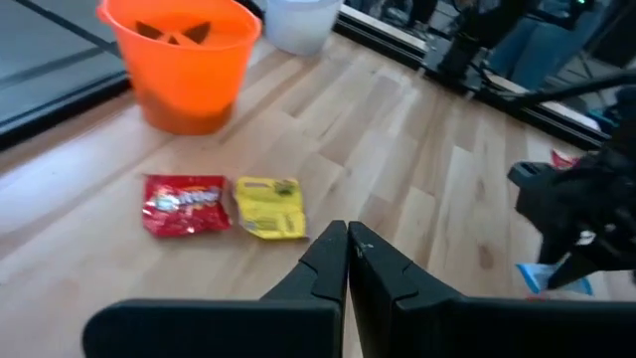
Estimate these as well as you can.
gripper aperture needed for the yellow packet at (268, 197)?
0.065 m
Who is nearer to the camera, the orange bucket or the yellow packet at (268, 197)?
the yellow packet
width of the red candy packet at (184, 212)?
0.069 m
